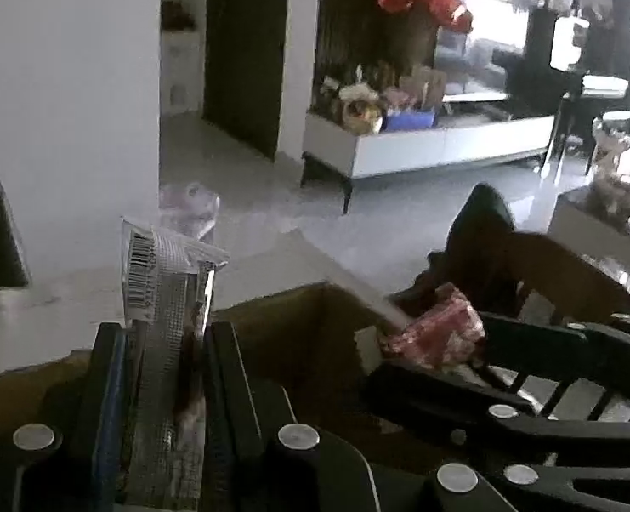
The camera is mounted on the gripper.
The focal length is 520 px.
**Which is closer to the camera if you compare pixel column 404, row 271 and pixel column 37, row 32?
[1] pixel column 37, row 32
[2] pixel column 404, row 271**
1

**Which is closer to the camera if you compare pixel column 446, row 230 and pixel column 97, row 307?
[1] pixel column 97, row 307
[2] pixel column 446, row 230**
1

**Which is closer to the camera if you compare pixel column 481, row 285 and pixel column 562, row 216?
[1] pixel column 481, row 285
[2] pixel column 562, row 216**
1

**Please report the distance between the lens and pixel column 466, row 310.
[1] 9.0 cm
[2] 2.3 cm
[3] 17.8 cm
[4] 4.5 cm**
3

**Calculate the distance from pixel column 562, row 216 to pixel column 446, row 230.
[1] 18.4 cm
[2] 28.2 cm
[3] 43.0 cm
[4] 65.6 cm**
4

